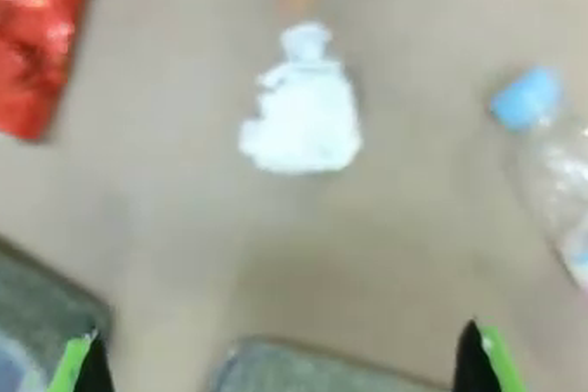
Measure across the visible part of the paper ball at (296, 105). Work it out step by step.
Actual size ≈ 6.7 cm
Edges: (289, 28), (303, 173)
Size in pixels = √((303 − 289)² + (173 − 28)²) = 146 px
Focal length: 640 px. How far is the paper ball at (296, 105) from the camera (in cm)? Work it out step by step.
Depth = focal length × actual size / size in pixels = 640 × 6.7 / 146 = 29.4 cm
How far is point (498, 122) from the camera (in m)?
0.301
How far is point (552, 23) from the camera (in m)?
0.294
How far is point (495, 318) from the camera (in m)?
0.307
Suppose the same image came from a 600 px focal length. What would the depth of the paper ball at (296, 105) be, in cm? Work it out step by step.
Depth = focal length × actual size / size in pixels = 600 × 6.7 / 146 = 27.5 cm
